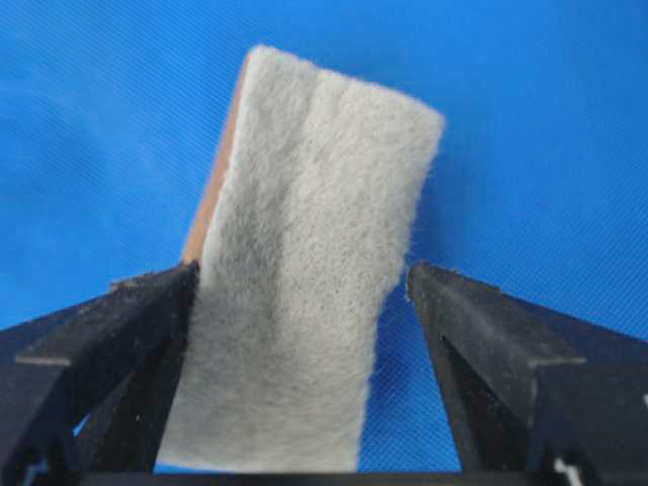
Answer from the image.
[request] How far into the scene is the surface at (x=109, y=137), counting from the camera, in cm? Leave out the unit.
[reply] 21.0
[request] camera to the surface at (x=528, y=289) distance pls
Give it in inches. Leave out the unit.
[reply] 7.9
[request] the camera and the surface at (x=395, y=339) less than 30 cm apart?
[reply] yes
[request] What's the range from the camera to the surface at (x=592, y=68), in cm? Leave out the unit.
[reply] 21.3
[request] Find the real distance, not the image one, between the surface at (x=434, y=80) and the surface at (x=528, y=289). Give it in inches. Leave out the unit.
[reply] 2.9
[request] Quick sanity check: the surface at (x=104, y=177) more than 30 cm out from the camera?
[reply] no
